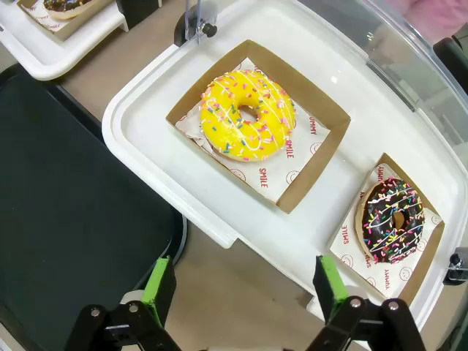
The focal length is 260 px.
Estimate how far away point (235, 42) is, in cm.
28.7
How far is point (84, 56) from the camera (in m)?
0.265
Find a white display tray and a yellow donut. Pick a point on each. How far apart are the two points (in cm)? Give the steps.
White display tray: pixel (139, 135), depth ≈ 24.7 cm
Yellow donut: pixel (244, 140), depth ≈ 23.3 cm
Gap in the image plane ≈ 10.4 cm
Depth gap = 24.7 - 23.3 = 1.4 cm
Distance = √(gap in the image plane² + depth gap²) = √(10.4² + 1.4²) = 10.5 cm
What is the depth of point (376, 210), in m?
0.238
